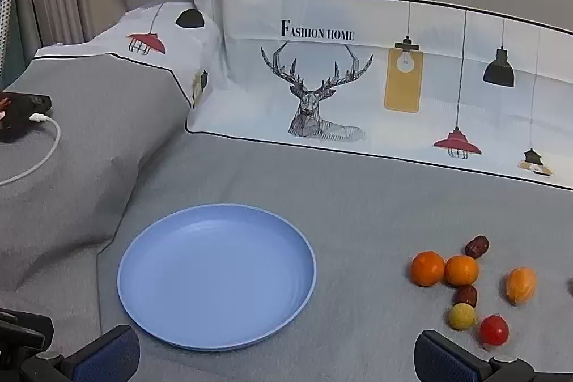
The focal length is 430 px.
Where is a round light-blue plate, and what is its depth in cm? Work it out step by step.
Position in the image: (213, 277)
Edge pixels: (118, 277), (315, 277)
Apparent span = 315 - 118 = 197 px
True span ≈ 19.6 cm
Distance = focal length · true span / apparent span = 430 · 19.6 / 197 = 42.8 cm
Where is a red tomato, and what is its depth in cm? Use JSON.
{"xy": [493, 329], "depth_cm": 34.7}
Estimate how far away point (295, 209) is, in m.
0.518
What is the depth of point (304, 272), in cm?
41.6
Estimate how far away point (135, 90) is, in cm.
50.7
